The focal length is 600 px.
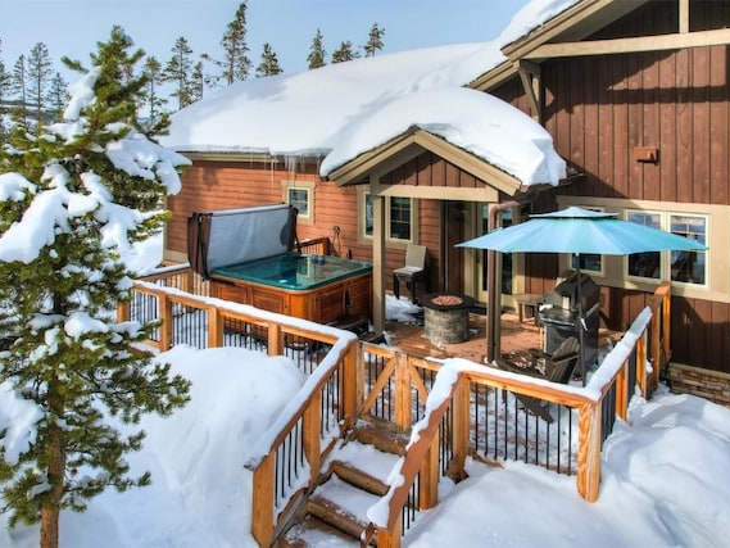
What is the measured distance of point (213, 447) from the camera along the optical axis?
552 centimetres

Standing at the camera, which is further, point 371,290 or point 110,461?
point 371,290

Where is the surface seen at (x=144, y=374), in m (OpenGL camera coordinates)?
(-1.71, -0.77, -4.61)

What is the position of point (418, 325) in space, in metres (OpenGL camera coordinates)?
(0.82, -0.78, -9.08)

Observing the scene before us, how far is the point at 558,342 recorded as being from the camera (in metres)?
7.04

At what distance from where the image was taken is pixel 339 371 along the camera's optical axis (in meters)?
5.92

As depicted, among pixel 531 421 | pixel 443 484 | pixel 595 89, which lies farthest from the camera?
pixel 595 89

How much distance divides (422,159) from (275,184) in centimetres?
565

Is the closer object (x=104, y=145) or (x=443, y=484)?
(x=104, y=145)

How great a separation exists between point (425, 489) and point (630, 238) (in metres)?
2.98

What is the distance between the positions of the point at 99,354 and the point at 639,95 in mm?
7492

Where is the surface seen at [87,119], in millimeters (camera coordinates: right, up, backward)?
(-1821, 1012, -3924)

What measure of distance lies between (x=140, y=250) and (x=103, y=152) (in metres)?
19.2

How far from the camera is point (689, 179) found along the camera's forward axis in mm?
7721

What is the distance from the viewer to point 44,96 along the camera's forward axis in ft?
161

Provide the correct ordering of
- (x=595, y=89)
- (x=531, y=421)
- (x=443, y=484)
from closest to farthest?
(x=443, y=484)
(x=531, y=421)
(x=595, y=89)

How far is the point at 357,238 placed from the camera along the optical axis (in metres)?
11.5

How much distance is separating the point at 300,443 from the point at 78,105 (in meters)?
3.32

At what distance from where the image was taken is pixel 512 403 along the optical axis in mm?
6378

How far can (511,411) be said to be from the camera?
244 inches

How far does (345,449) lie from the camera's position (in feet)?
18.6

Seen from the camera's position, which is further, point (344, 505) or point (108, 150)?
point (344, 505)

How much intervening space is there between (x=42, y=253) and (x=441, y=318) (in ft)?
17.8
